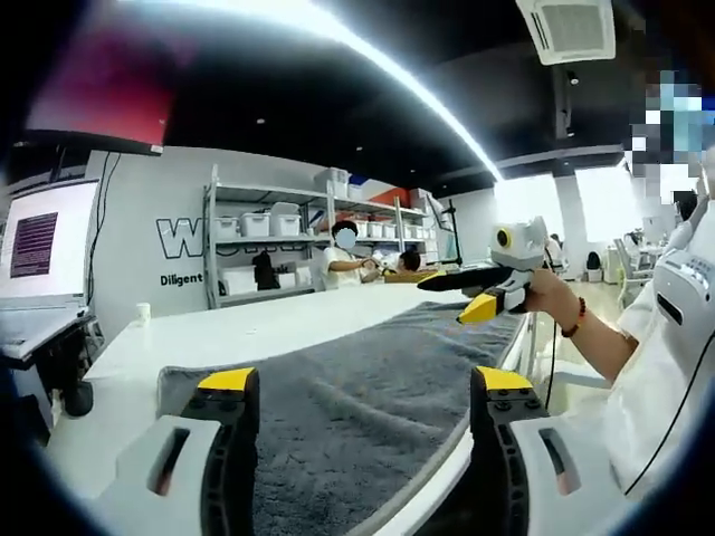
Could you figure out which of pixel (453,101) and the grey towel @ (358,391) is farther away? Tell me briefly. It may not be in the frame, in which case answer "not visible". Answer: Pixel (453,101).
In this image, is pixel (463,303) over 300mm away from the camera? True or false? Answer: True
Find a long white table and give the pixel. It may not be in the frame, in which case answer "not visible". Answer: (246,329)
the camera and pixel (287,351) more than 600mm apart? True or false? Answer: False
